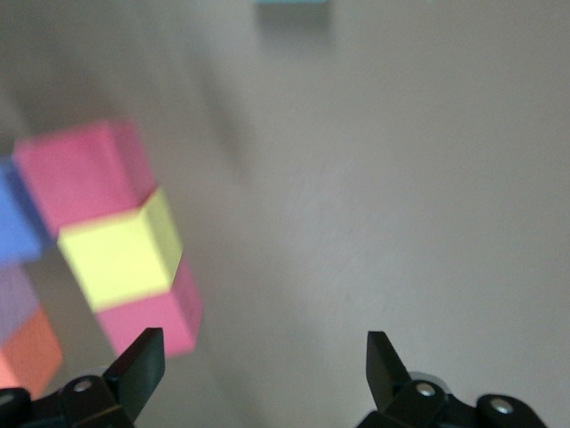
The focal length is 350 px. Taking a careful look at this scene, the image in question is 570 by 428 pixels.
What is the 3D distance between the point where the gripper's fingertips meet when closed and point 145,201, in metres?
0.15

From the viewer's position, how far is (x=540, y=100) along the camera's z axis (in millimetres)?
311

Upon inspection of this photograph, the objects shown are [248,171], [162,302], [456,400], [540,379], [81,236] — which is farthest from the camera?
[540,379]

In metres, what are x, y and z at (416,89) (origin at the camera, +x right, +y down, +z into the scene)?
(0.110, -0.110, 0.294)

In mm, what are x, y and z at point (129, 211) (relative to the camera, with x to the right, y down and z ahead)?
(-108, -4, 235)

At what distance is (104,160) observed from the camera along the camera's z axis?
22.2 cm

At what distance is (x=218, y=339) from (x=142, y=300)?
0.11m

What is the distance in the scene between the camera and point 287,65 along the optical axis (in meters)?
0.27

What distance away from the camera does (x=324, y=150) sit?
11.80 inches

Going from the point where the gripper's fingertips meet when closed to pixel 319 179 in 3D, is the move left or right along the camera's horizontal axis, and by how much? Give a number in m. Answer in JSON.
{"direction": "right", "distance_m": 0.038}

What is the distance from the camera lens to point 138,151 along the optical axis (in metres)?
0.27

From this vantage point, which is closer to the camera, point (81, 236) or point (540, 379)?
point (81, 236)

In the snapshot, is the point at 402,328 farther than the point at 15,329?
Yes

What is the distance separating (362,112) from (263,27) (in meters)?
0.10

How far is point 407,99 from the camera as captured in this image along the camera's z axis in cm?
29.6

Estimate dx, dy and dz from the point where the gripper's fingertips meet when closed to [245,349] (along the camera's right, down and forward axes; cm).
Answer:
(-3.3, 7.2, 18.8)

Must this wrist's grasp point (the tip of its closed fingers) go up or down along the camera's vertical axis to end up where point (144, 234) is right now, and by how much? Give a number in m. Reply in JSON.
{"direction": "up", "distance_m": 0.050}

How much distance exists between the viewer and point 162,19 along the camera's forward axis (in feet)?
0.83

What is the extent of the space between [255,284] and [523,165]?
28.3 cm

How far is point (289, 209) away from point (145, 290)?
135 mm

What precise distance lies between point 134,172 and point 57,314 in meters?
0.17

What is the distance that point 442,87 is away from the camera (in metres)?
0.30

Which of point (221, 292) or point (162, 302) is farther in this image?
point (221, 292)

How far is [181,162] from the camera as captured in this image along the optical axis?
287 millimetres

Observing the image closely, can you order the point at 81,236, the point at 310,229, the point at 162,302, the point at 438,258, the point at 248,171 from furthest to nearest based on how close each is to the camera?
1. the point at 438,258
2. the point at 310,229
3. the point at 248,171
4. the point at 162,302
5. the point at 81,236

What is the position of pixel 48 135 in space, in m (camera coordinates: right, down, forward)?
(-0.186, -0.064, 0.267)

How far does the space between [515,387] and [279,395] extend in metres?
0.29
